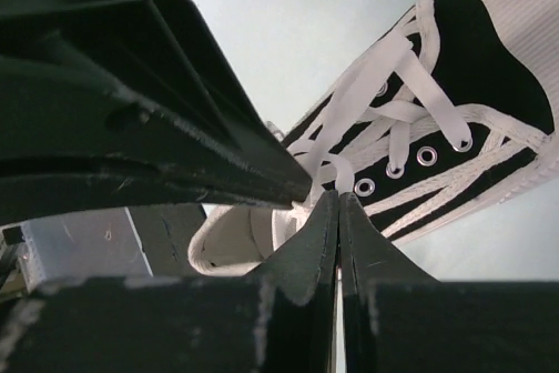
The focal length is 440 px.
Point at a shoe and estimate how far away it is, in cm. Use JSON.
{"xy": [509, 70], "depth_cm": 16.9}
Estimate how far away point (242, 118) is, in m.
0.151
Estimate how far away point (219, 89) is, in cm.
14.7
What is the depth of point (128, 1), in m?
0.108
